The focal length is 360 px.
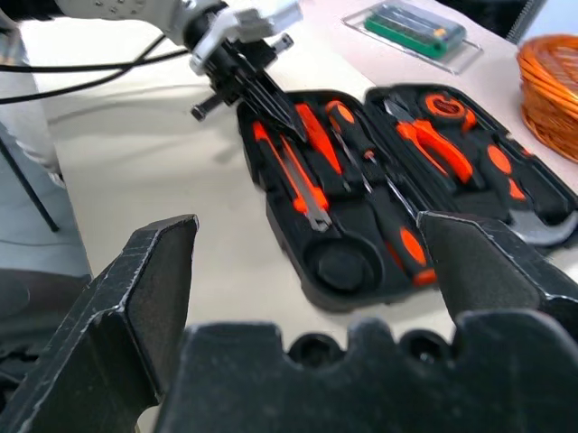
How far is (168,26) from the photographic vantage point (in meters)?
0.320

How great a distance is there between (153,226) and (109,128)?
326 millimetres

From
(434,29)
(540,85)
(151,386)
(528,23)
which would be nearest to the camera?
(151,386)

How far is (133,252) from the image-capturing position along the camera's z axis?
70mm

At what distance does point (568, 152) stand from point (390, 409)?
508 millimetres

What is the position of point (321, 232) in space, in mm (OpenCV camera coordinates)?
(30, 13, 284)

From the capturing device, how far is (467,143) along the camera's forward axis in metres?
0.371

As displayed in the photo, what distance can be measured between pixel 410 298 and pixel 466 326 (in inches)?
9.29

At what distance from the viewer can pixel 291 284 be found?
0.889 ft

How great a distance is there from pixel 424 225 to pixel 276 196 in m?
0.205

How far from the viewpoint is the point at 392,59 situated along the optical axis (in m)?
0.546

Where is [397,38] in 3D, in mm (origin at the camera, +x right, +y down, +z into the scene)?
(184, -287, 569)

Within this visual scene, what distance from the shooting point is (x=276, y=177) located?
31.4 centimetres

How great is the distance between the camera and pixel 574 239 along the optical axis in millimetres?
321

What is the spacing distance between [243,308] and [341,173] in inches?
5.89

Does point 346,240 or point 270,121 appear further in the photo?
point 270,121

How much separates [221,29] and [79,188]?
182 millimetres

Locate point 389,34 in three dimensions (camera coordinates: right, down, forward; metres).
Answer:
(0.173, -0.295, 0.575)

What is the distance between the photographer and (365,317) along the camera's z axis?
260 millimetres

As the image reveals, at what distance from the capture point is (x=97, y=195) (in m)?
0.304

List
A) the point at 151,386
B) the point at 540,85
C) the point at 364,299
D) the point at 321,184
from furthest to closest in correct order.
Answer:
the point at 540,85, the point at 321,184, the point at 364,299, the point at 151,386

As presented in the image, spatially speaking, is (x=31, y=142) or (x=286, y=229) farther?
(x=31, y=142)

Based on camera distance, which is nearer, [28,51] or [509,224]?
[509,224]
